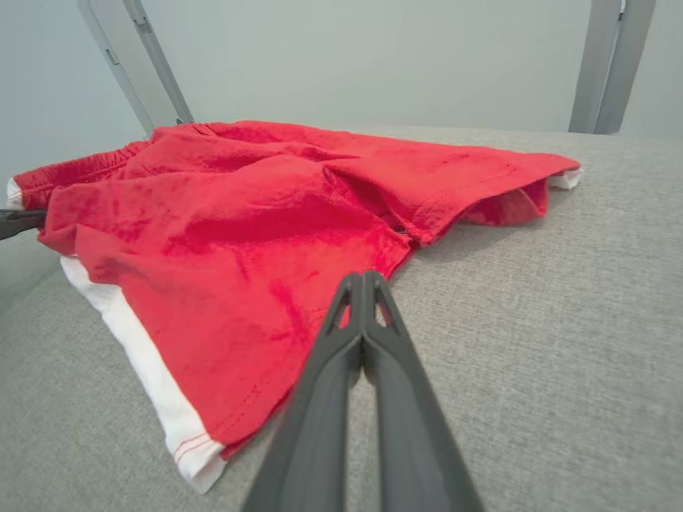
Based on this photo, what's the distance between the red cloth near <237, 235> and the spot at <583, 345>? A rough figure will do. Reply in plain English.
Somewhere around 19 centimeters.
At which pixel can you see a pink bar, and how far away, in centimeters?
I can't see the pink bar here.
